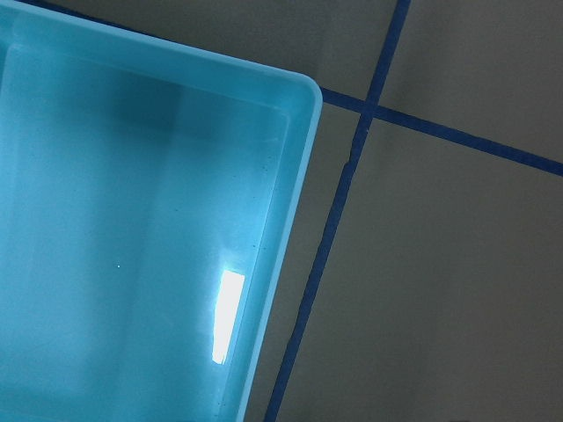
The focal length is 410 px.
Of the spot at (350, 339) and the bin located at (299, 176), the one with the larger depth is the spot at (350, 339).
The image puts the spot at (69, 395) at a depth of 0.350 m.
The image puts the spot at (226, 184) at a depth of 0.331 m.
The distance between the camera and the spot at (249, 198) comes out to 0.333 m.
